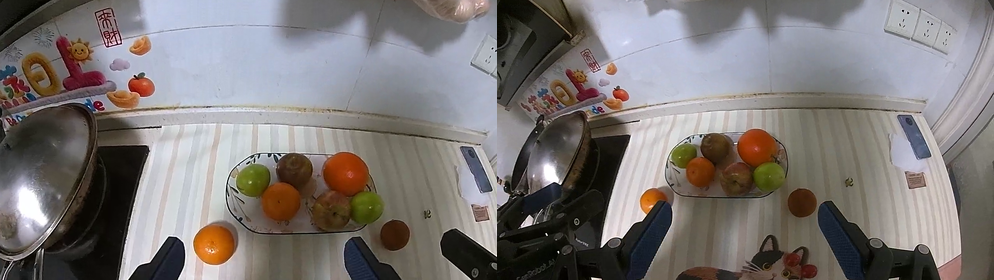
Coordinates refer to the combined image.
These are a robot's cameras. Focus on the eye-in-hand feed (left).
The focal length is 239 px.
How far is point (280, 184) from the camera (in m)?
0.384
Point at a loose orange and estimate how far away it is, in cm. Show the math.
Position in the image: (214, 245)
Edges: (192, 246), (237, 241)
Span in pixels = sqrt((237 - 192)**2 + (246 - 241)**2) = 45 px
Real span ~ 6.9 cm
Distance = focal length * real span / span in pixels = 239 * 6.9 / 45 = 36.6 cm
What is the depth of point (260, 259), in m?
0.375
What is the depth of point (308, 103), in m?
0.489
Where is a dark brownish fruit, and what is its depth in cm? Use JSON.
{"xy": [395, 235], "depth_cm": 35.5}
